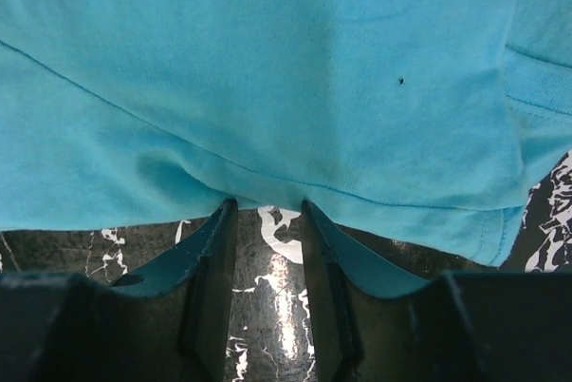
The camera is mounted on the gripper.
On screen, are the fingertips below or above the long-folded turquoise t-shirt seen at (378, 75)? Below.
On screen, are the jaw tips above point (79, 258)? Yes.
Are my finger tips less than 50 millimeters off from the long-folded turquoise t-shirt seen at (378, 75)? No.
